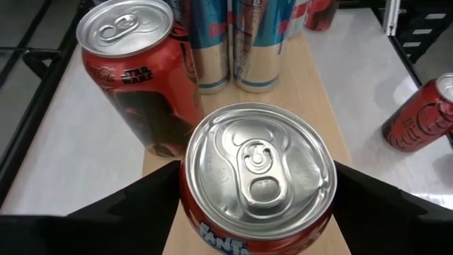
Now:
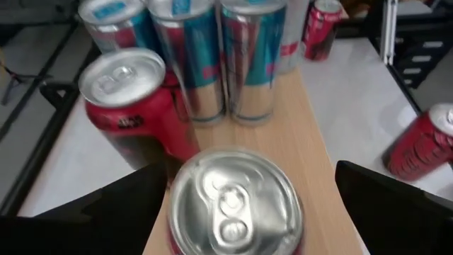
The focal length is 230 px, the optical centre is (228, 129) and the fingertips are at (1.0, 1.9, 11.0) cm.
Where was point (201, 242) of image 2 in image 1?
[226, 204]
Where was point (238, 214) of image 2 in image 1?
[266, 170]
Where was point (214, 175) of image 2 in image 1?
[233, 131]
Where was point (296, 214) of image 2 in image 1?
[329, 167]
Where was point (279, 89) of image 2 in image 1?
[285, 54]
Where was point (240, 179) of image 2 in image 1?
[263, 134]
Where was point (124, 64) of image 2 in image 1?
[127, 12]
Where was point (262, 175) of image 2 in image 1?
[287, 130]
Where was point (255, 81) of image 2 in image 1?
[264, 42]
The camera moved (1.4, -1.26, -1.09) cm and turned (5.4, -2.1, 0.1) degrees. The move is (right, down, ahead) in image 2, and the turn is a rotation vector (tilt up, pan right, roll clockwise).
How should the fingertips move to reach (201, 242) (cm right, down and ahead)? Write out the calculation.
In image 1: (226, 204)
Lens distortion: small
Corrected for the turn = (226, 204) rotated by (-5.4, 2.1, -0.1) degrees = (235, 229)
Parallax in x = 235 - 201 = 34 px
Pixels from centre = 235 - 228 = 7 px
Depth = (focal length * move right - pixels from centre * move ahead) / parallax = (230 * 1.4 - 7 * (-1.09)) / 34 = (322 - (-7.63)) / 34 = 329.63 / 34 = 9.7 cm
Right of the camera = (x - centre x) * depth / focal length = (201 - 228) * 9.7 / 230 = -1.1 cm
Down from the camera = (y - centre y) * depth / focal length = (242 - 129) * 9.7 / 230 = 4.8 cm
From the fingertips = (right, down, depth) - fingertips = (-1.1, 4.8, 9.7) - (1.0, 1.9, 11.0) = (-2.1, 2.9, -1.3) cm
Between the fingers? no
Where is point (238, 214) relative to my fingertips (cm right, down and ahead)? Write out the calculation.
In image 1: (266, 170)
Lens distortion: small
Corrected for the turn = (266, 170) rotated by (-5.4, 2.1, -0.1) degrees = (276, 193)
Parallax in x = 276 - 238 = 38 px
Pixels from centre = 276 - 228 = 48 px
Depth = (focal length * move right - pixels from centre * move ahead) / parallax = (230 * 1.4 - 48 * (-1.09)) / 38 = (322 - (-52.32)) / 38 = 374.32 / 38 = 9.9 cm
Right of the camera = (x - centre x) * depth / focal length = (238 - 228) * 9.9 / 230 = 0.4 cm
Down from the camera = (y - centre y) * depth / focal length = (214 - 129) * 9.9 / 230 = 3.7 cm
From the fingertips = (right, down, depth) - fingertips = (0.4, 3.7, 9.9) - (1.0, 1.9, 11.0) = (-0.6, 1.8, -1.1) cm
Between the fingers? maybe
